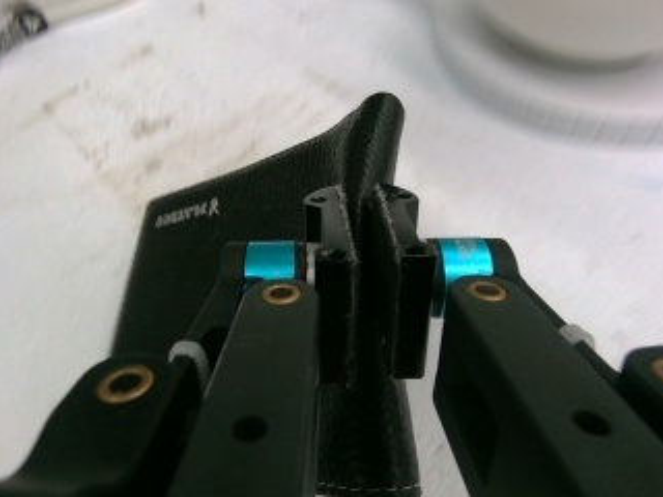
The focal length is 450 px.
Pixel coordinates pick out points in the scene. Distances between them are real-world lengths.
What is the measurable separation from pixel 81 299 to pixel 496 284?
167mm

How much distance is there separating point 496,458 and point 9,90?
1.094 ft

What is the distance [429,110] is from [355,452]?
171 millimetres

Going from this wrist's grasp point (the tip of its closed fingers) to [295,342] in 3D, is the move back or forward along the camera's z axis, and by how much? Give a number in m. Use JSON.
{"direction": "back", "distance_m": 0.048}

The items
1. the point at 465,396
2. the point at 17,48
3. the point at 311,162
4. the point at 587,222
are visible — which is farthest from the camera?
the point at 17,48

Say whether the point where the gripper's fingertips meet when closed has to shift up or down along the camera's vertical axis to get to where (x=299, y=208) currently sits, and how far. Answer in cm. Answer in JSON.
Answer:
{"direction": "up", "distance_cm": 1.9}

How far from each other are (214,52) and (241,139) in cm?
8.3

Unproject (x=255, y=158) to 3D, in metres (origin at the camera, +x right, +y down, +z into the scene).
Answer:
(-0.036, -0.043, 0.215)

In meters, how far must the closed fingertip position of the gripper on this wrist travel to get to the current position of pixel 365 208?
0.019

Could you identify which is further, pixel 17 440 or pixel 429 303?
pixel 17 440

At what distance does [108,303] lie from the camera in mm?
179

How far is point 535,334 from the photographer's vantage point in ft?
0.217

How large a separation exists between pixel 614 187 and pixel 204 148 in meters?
0.184

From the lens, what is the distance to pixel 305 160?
0.153 metres

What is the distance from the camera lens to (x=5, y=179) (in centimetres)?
22.7

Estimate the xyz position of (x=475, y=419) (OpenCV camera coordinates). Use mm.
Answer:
(22, 26, 70)

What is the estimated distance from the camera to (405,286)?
8.9 centimetres

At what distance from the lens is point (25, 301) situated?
0.603 feet

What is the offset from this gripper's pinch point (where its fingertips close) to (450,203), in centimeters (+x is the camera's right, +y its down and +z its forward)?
(4.3, -2.5, 7.5)

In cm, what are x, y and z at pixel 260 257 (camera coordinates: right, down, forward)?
(-1.5, 0.2, 9.4)

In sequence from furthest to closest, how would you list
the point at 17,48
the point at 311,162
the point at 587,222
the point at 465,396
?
1. the point at 17,48
2. the point at 587,222
3. the point at 311,162
4. the point at 465,396

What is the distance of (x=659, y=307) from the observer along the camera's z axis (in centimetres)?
15.4

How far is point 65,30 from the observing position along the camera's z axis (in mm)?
307

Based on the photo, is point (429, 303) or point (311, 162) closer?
point (429, 303)

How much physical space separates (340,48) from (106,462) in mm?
251

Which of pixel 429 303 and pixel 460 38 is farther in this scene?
pixel 460 38

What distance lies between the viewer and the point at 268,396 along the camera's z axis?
0.180 ft
